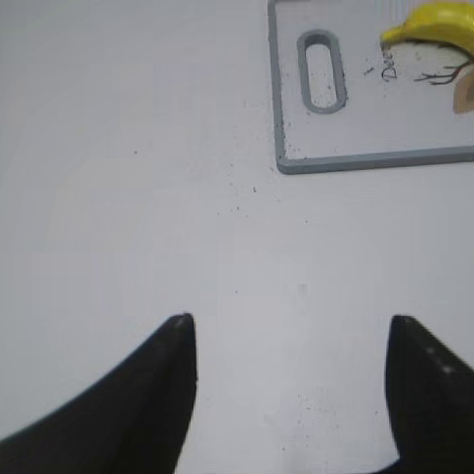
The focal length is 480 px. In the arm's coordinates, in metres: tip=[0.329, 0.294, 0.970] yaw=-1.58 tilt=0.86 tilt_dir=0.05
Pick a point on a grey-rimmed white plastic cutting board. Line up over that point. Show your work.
Grey-rimmed white plastic cutting board: pixel (392, 122)
Going straight down, the gripper lands at: (309, 438)
Error right in the image ≈ 0.080 m
Error up in the image ≈ 0.259 m
Image right, in the arm's axes = (cos(yaw), sin(yaw)) = (cos(-1.58), sin(-1.58)) = (-0.009, -1.000)
Image up, in the arm's axes = (-sin(yaw), cos(yaw)) = (1.000, -0.009)
Move = error right · image right + error up · image up = 0.080 · (-0.009, -1.000) + 0.259 · (1.000, -0.009) = (0.258, -0.082) m
New position = tip + move = (0.329, 0.294) + (0.258, -0.082) = (0.587, 0.212) m
Distance to move = √(0.258² + (-0.082)²) = 0.271 m
Lined up before the move (within 0.02 m)? 0.271 ≥ 0.02, so no
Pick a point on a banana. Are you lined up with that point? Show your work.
Banana: pixel (464, 25)
Going straight down, the gripper lands at: (309, 438)
Error right in the image ≈ 0.148 m
Error up in the image ≈ 0.342 m
Image right, in the arm's axes = (cos(yaw), sin(yaw)) = (cos(-1.58), sin(-1.58)) = (-0.009, -1.000)
Image up, in the arm's axes = (-sin(yaw), cos(yaw)) = (1.000, -0.009)
Move = error right · image right + error up · image up = 0.148 · (-0.009, -1.000) + 0.342 · (1.000, -0.009) = (0.341, -0.151) m
New position = tip + move = (0.329, 0.294) + (0.341, -0.151) = (0.670, 0.143) m
Distance to move = √(0.341² + (-0.151)²) = 0.373 m
Lined up (within 0.02 m)? 0.373 ≥ 0.02, so no
